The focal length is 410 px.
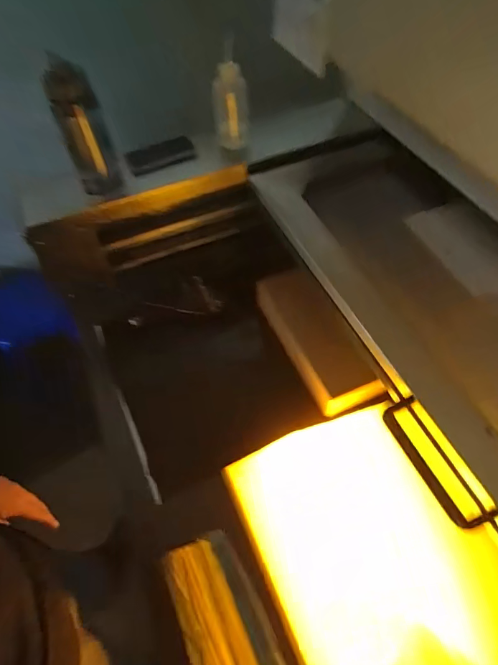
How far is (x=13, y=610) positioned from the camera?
38.0cm

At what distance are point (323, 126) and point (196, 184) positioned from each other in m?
0.348

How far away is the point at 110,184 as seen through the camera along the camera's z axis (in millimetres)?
901

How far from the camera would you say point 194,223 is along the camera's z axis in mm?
948

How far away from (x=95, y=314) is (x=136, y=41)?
568 millimetres

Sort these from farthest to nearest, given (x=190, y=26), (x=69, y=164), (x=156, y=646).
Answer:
(x=156, y=646)
(x=69, y=164)
(x=190, y=26)

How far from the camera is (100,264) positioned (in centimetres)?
92.0

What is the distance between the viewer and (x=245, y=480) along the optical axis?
79.9 centimetres

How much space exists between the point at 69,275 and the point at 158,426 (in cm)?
45.2

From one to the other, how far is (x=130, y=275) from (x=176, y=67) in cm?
43.1

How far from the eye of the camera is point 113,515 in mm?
1079

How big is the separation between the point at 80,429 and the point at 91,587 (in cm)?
38.7

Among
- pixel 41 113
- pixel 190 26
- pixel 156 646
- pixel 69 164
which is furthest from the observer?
pixel 156 646

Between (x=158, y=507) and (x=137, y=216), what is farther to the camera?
(x=158, y=507)

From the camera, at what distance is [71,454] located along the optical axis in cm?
109.9

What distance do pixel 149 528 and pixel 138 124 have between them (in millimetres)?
1042

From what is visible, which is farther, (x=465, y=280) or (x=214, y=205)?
(x=214, y=205)

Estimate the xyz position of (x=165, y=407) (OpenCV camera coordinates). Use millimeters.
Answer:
(-222, 199, 1093)

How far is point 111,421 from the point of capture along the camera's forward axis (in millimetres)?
1095

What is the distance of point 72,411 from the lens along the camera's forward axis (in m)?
1.103

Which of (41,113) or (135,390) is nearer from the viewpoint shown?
(41,113)

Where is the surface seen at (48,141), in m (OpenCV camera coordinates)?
(-0.405, -0.386, 0.833)

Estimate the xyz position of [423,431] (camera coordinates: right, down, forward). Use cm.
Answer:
(26.0, 14.8, 61.4)
